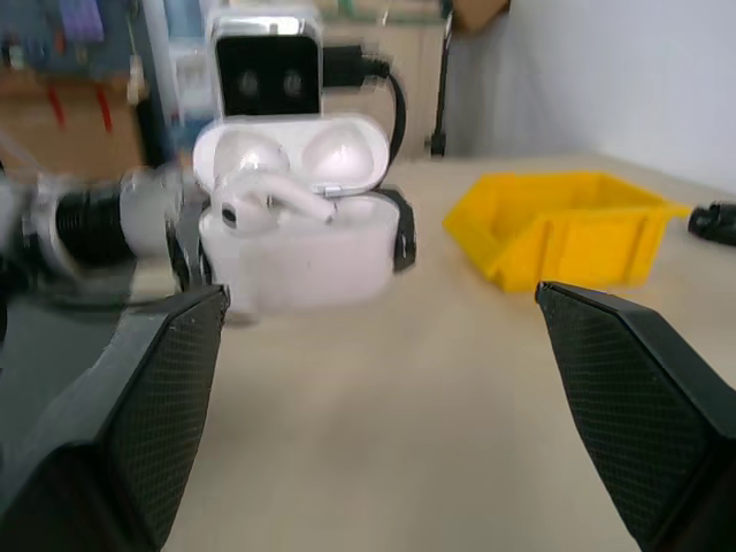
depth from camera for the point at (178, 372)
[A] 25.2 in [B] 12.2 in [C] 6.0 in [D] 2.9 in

[D] 2.9 in

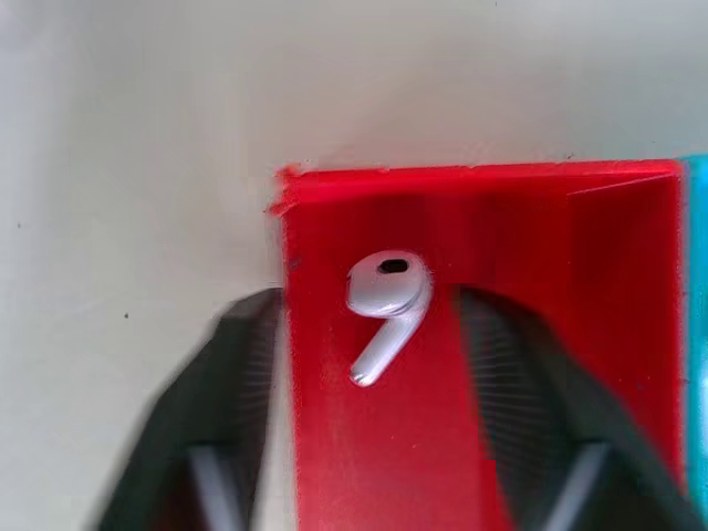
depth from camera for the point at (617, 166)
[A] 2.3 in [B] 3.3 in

[B] 3.3 in

